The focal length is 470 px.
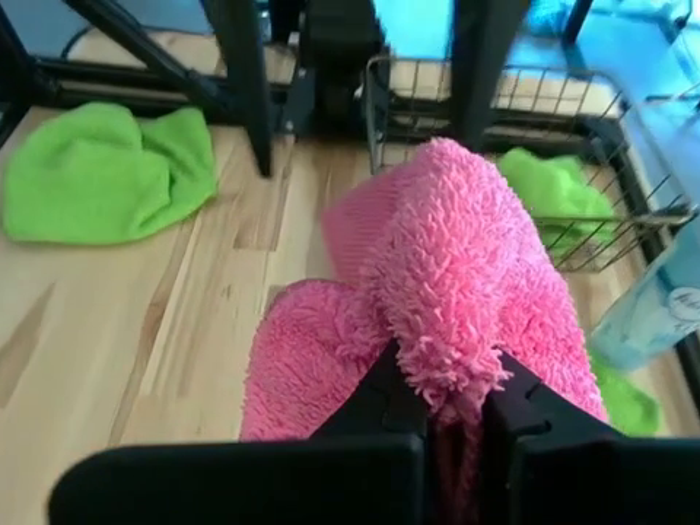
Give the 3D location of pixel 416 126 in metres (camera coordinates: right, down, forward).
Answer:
(0.086, -0.174, 0.599)

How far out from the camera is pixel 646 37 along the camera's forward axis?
8.169 ft

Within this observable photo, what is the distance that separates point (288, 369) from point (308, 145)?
0.498 metres

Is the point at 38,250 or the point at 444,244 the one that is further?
the point at 38,250

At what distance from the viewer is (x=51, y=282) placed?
18.28 inches

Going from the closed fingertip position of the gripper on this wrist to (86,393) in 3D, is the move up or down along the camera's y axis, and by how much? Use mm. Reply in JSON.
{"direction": "down", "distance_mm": 88}

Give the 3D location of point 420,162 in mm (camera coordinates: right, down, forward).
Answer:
(19, -26, 123)

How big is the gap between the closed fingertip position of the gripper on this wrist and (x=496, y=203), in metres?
0.034

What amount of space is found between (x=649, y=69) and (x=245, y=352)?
8.932 feet

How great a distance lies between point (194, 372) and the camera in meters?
0.419

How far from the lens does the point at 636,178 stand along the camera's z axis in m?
0.552

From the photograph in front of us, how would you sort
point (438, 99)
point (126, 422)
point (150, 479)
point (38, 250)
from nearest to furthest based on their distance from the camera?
point (150, 479), point (126, 422), point (38, 250), point (438, 99)

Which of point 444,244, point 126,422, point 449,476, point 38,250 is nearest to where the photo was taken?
point 449,476

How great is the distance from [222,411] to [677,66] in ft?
9.604

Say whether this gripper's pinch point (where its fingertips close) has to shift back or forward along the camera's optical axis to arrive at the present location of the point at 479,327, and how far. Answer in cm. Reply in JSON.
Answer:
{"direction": "back", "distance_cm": 2.7}

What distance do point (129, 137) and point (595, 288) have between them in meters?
0.523

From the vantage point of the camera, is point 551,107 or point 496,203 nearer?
point 496,203

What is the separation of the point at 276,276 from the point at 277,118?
0.715 ft

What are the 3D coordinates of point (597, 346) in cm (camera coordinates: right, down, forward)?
(23.5, 8.0, 42.6)

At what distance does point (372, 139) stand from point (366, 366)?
0.411 metres

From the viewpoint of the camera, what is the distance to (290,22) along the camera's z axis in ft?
2.307

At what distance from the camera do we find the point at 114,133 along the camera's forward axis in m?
0.526

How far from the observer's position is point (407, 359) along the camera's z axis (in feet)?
0.258

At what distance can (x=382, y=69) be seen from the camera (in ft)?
1.759

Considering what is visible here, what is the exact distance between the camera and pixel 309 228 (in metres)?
0.512

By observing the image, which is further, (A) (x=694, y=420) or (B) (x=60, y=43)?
(B) (x=60, y=43)

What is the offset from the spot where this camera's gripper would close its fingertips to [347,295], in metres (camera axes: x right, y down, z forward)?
(-0.023, -0.010, 0.012)
